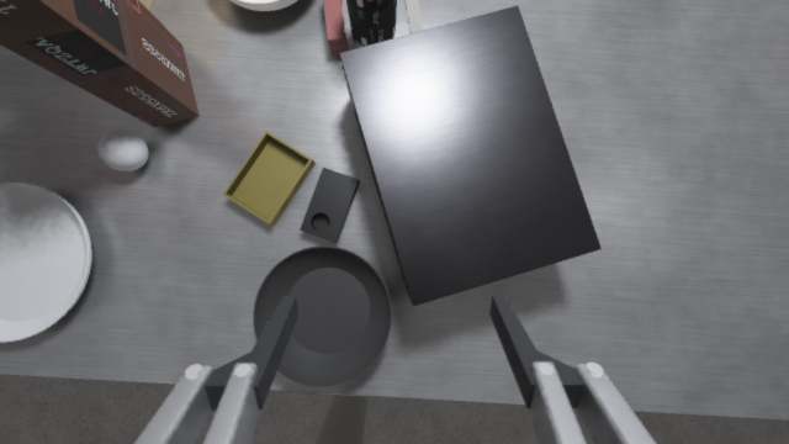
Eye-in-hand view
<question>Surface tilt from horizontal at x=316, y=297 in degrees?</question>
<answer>0</answer>
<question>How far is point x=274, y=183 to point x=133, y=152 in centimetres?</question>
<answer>14.2</answer>
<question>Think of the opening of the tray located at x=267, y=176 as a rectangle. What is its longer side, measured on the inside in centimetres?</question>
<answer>7.9</answer>
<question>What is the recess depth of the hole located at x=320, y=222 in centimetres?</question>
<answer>1.2</answer>
